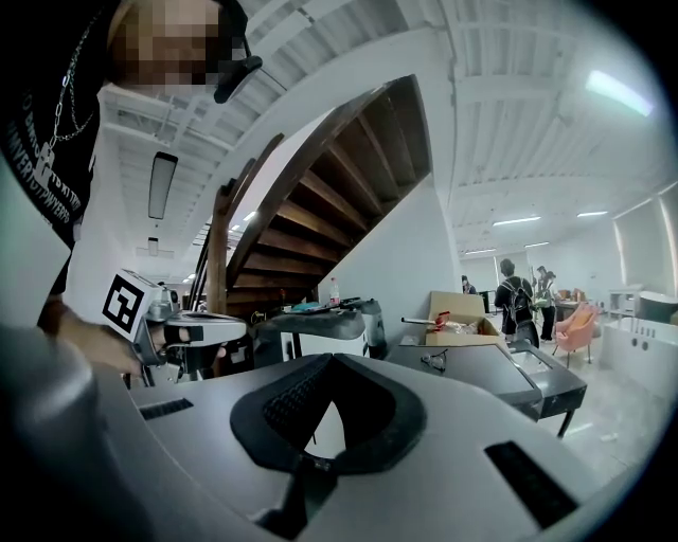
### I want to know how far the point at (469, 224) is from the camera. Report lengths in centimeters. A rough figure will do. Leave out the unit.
323

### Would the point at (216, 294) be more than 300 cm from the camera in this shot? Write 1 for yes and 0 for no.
0

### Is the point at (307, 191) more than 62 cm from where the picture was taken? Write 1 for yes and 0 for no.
1

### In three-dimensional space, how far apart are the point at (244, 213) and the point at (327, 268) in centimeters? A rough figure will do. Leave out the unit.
123

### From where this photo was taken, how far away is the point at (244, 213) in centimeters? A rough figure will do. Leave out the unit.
145

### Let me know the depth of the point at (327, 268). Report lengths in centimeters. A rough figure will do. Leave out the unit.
217

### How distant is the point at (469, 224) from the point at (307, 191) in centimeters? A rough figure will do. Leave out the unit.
419

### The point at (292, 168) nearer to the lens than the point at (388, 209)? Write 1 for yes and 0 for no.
1

